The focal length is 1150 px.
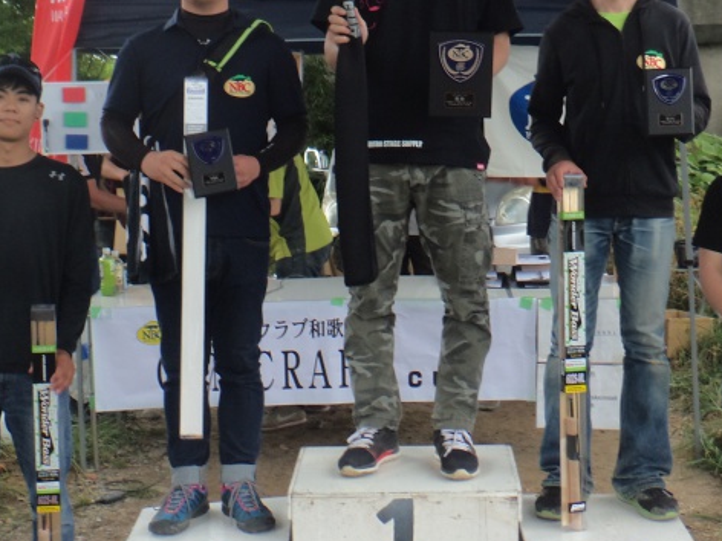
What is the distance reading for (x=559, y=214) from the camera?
300 centimetres

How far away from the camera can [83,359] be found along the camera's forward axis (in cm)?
504

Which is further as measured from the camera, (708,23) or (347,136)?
(708,23)

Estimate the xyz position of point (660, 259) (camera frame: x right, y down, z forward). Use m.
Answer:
(0.82, -0.03, 3.18)

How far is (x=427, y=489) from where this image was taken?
9.46 ft

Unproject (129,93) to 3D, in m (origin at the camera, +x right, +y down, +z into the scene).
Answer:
(-0.63, -0.48, 3.13)

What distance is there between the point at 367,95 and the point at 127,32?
2.97 m

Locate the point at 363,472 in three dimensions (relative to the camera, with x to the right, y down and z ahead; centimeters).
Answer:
(1, 53, 303)

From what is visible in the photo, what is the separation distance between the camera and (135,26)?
5641 millimetres

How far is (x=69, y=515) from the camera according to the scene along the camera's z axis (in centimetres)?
320

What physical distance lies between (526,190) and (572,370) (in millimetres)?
3166

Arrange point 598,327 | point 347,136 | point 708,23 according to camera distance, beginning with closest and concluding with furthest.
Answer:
point 347,136 < point 598,327 < point 708,23

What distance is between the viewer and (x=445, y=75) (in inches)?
118

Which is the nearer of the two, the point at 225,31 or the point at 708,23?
the point at 225,31

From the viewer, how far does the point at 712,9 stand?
961 cm

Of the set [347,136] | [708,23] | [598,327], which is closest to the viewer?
[347,136]

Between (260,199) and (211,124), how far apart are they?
0.24 meters

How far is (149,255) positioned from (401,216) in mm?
688

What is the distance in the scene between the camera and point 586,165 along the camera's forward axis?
3216 millimetres

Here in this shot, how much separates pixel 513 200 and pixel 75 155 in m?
2.26

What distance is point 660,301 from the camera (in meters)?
3.21

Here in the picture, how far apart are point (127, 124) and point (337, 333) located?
6.75ft

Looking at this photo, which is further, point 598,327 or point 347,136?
point 598,327
